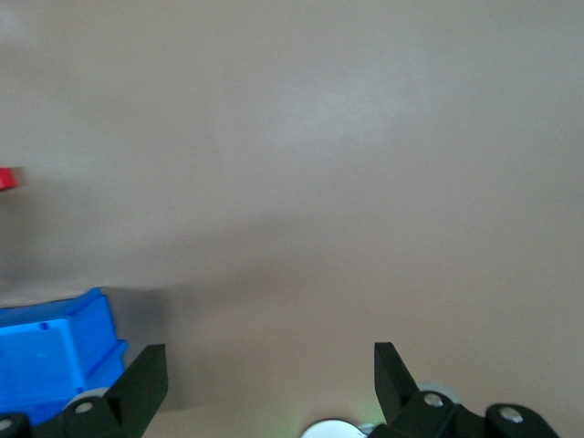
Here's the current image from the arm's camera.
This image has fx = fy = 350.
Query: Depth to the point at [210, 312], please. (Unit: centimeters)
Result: ~70.0 cm.
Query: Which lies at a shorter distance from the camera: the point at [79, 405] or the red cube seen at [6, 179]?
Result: The point at [79, 405].
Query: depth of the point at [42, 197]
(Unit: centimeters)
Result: ~66.1 cm.
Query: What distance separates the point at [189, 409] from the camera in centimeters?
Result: ~73.7 cm.
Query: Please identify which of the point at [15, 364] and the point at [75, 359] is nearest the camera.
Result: The point at [75, 359].
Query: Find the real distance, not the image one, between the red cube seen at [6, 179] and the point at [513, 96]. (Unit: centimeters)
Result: ~92.1 cm.
